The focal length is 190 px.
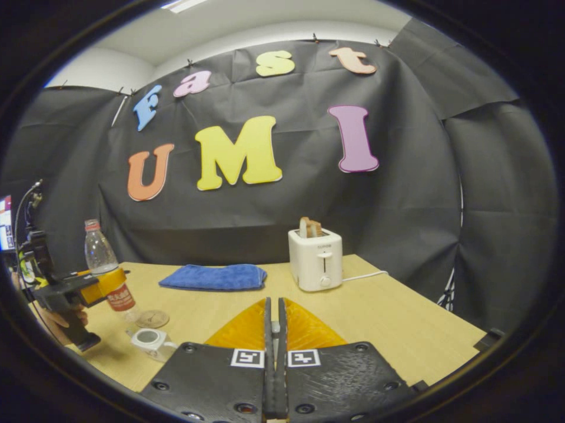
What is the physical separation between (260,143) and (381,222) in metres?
0.59

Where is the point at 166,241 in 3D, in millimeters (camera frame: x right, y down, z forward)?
(-565, 155, 813)

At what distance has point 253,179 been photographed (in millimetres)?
743

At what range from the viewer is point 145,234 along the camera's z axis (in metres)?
0.82

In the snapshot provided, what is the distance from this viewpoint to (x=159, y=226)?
2.639 ft

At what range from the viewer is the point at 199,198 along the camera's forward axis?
784 millimetres

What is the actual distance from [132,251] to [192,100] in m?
1.03

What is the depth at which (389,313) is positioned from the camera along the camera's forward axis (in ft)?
1.06

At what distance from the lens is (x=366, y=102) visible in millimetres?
626

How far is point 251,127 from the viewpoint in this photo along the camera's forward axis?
736mm

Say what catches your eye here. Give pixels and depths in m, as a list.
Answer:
- coaster [153, 319]: 0.324 m

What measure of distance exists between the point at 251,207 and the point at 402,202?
594mm

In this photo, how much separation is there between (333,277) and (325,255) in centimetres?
8.4

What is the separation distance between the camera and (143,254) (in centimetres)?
85.0

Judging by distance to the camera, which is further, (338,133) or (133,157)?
(133,157)

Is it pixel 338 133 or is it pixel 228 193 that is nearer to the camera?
pixel 338 133

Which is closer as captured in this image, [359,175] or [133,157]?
[359,175]

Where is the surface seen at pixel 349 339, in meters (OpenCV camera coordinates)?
(0.130, 0.260, 0.265)
